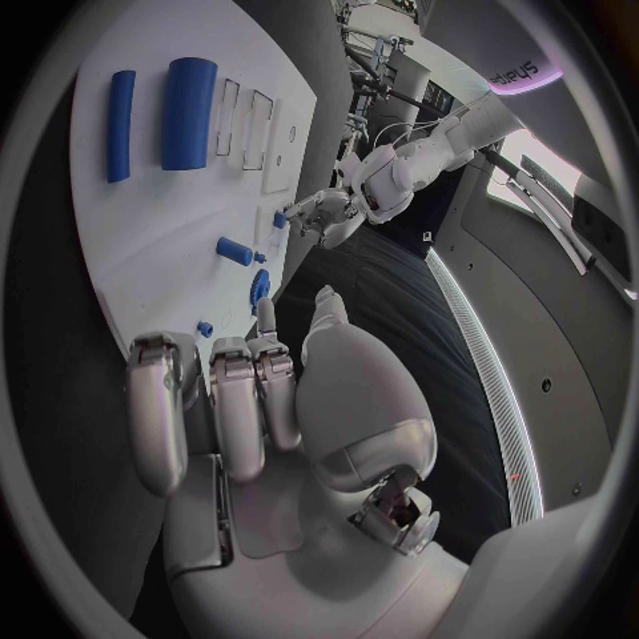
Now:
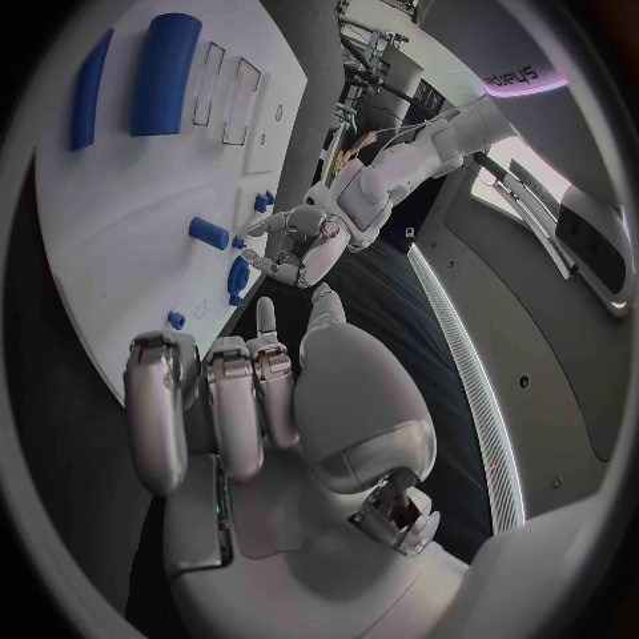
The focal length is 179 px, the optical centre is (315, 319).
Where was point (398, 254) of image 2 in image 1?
[417, 260]
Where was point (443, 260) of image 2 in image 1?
[462, 263]
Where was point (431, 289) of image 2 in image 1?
[451, 294]
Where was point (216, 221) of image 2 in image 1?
[240, 240]
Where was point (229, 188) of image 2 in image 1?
[250, 208]
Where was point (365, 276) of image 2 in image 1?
[383, 283]
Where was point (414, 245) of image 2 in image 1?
[432, 249]
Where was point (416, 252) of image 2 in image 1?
[434, 256]
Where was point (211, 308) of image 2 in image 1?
[235, 318]
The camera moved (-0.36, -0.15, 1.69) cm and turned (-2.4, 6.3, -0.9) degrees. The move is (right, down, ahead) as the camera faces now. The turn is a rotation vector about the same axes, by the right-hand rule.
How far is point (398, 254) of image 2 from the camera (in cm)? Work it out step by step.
In image 1: (417, 260)
Lens distortion: too large to triangulate
Depth ≈ 251.1 cm
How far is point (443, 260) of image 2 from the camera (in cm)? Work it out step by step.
In image 1: (462, 263)
Lens distortion: too large to triangulate
Depth ≈ 194.5 cm
